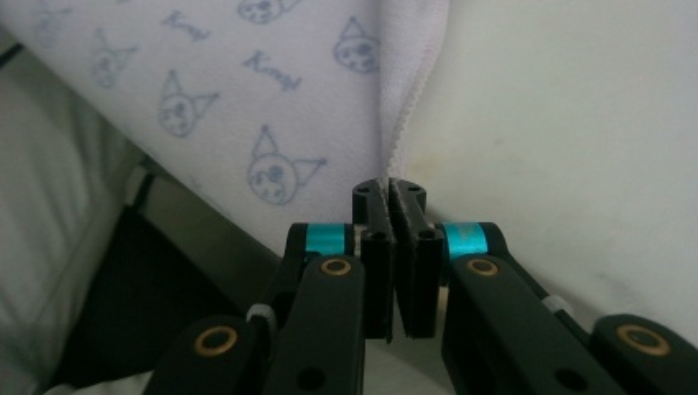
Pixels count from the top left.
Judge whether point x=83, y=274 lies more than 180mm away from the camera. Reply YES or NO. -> YES.
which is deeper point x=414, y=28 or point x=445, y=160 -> Point x=445, y=160.
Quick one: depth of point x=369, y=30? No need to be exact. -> Roughly 149mm.
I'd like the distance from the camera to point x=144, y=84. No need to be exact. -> Roughly 166mm.
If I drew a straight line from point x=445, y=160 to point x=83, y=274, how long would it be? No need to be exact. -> Roughly 292mm.
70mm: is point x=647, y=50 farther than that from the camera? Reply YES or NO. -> YES.
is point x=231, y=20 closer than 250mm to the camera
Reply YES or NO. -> YES.
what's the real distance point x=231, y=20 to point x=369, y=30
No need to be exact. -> Roughly 66mm.
